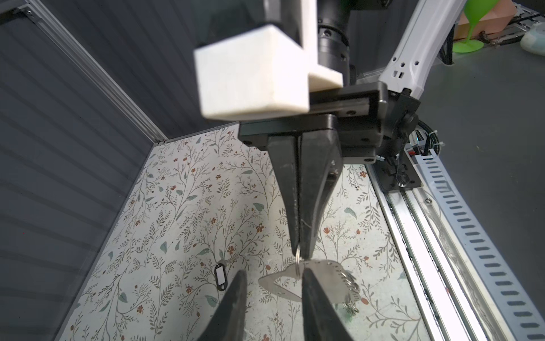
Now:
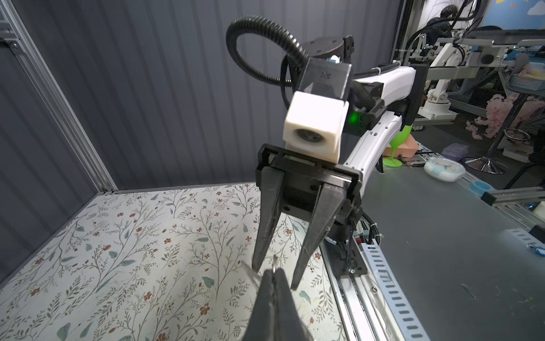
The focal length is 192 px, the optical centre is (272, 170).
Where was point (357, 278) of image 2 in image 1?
[408, 191]
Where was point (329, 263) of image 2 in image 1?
[375, 180]
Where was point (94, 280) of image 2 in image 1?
[172, 212]
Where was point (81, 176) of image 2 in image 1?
[136, 132]
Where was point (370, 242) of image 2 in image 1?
[427, 153]
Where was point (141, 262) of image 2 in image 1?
[202, 196]
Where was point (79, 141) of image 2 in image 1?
[122, 100]
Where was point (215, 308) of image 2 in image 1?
[268, 226]
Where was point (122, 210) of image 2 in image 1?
[175, 156]
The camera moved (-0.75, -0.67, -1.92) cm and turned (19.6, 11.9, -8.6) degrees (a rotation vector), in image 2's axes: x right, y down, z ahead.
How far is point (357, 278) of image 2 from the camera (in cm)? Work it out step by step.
Same point in image 1: (408, 191)
Lens distortion: small, but non-square pixels can throw off triangulation
Depth by eye ≈ 39.8 cm
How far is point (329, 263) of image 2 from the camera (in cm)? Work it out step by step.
Same point in image 1: (375, 180)
Lens distortion: small, but non-square pixels can throw off triangulation
Depth by eye ≈ 42.8 cm
